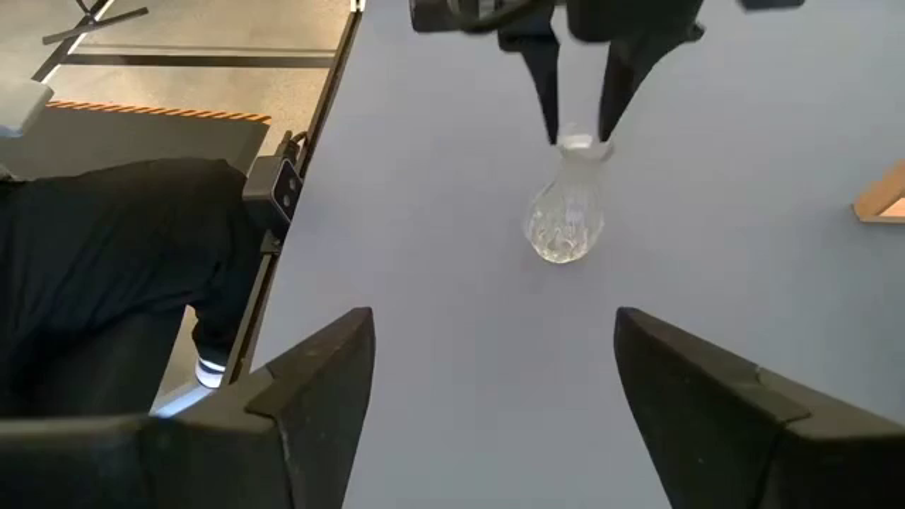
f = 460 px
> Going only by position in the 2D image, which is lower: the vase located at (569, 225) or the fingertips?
In the 2D image, the fingertips appear lower than the vase located at (569, 225).
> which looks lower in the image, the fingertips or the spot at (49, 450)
In the image, the spot at (49, 450) appears lower than the fingertips.
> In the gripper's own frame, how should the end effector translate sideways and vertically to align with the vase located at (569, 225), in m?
To center the vase located at (569, 225) on the tool axis, the gripper moves 0.080 m right and 0.050 m down.
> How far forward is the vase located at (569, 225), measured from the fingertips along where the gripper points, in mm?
It's 244 mm.
